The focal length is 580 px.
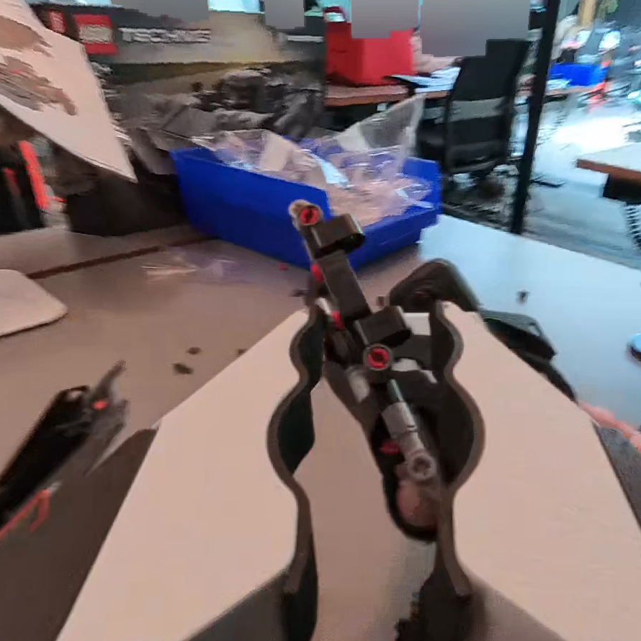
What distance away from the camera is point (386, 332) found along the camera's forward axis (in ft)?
0.581

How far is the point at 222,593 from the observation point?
67mm

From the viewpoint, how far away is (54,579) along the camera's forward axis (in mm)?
71

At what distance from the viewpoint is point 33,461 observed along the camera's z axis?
0.745ft

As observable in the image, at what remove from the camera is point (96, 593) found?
0.225ft

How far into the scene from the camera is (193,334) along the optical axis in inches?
21.85

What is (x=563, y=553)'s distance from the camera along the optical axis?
6.8 centimetres

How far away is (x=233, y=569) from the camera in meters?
0.070

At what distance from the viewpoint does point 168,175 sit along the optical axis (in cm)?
82.7
